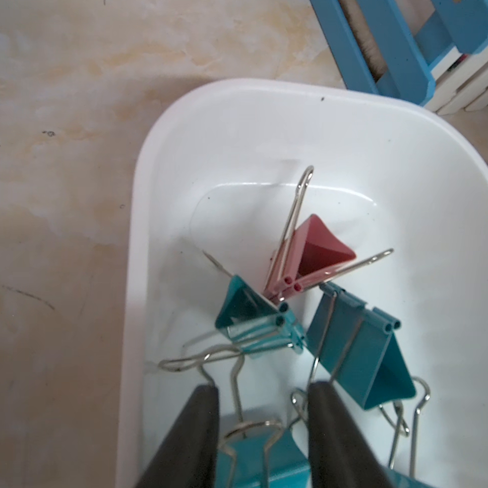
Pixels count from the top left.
| required vertical end effector shift to the boxed teal clip at <263, 472>, wrist frame (cm) | down: 4.9 |
| depth reading for the boxed teal clip at <263, 472> (cm) | 12.5 |
